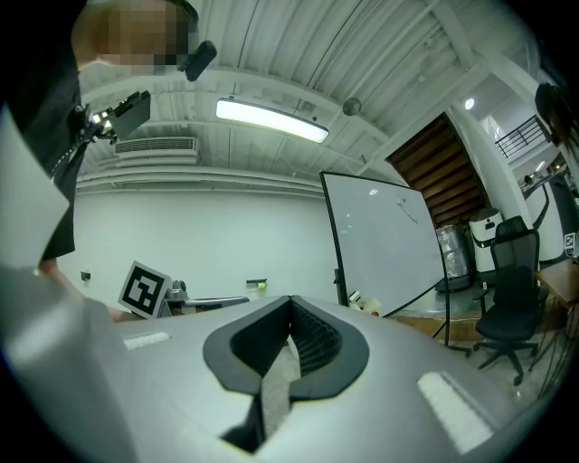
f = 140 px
depth of the surface at [327, 297]
A: 0.75 m B: 1.27 m C: 2.16 m D: 0.44 m
Answer: C
distance from camera to the surface at [317, 178]?
A: 1.71 m B: 2.57 m
Answer: B
How big is the depth gap between the surface at [163, 219] and the surface at [303, 129]?
A: 0.62 m B: 0.31 m C: 0.88 m D: 0.44 m
Answer: D
What's the range from the camera to the surface at [346, 230]?
A: 0.69 m B: 0.33 m
Answer: A
